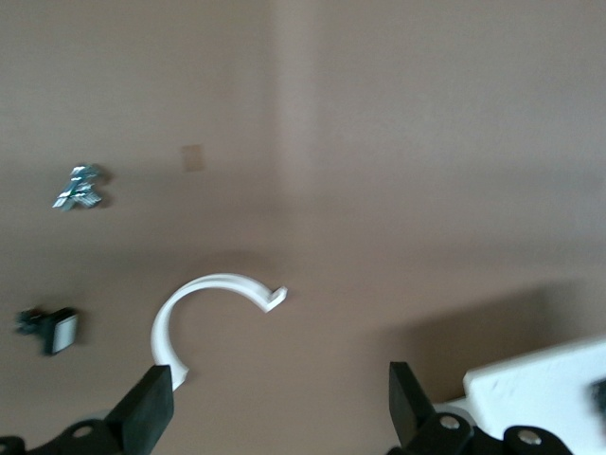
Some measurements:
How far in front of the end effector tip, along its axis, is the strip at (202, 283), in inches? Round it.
11 in.
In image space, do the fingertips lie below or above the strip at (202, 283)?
Below.
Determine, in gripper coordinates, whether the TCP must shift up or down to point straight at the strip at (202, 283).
Down.
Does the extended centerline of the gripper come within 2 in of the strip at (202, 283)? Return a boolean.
False
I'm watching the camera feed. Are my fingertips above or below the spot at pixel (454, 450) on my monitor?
Above.
